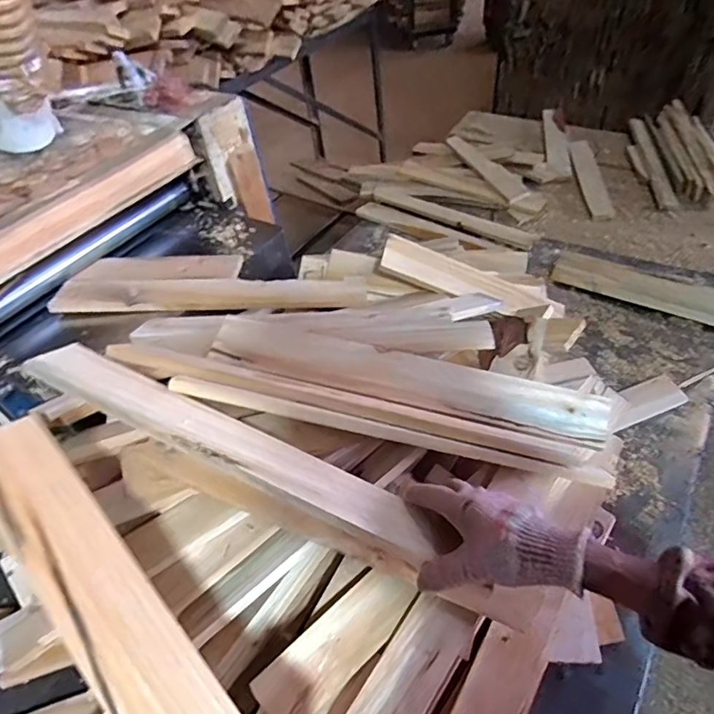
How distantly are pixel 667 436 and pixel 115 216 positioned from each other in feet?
3.56

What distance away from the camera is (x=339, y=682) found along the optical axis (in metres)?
0.52

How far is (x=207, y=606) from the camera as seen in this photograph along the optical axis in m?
0.57

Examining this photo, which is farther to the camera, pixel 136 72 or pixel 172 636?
pixel 136 72

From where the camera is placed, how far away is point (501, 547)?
41.1 cm

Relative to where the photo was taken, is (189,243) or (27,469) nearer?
(27,469)

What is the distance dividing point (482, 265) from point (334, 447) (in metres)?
0.62

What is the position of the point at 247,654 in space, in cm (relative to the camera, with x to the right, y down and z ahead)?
(-13.0, 35.5, 57.6)

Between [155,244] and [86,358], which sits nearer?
[86,358]

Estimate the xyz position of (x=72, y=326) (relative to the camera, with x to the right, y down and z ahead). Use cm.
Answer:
(-47.0, -4.5, 87.0)

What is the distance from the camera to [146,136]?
978 millimetres

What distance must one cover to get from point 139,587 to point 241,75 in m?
1.71

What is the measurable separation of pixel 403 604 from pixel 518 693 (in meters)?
0.18

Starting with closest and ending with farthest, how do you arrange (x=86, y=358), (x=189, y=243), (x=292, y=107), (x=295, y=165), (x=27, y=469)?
(x=27, y=469), (x=86, y=358), (x=189, y=243), (x=292, y=107), (x=295, y=165)

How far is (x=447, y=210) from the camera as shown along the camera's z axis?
4.846 feet

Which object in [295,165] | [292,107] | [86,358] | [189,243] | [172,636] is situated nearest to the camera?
[172,636]

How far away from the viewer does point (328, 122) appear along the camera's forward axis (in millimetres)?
2556

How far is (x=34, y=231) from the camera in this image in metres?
0.83

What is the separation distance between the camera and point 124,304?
35.26 inches

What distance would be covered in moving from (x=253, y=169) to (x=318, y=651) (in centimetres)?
95.2

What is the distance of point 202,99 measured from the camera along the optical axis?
3.493ft

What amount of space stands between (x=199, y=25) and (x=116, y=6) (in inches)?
8.22

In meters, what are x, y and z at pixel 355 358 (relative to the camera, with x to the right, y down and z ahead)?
(0.000, 0.005, 0.654)
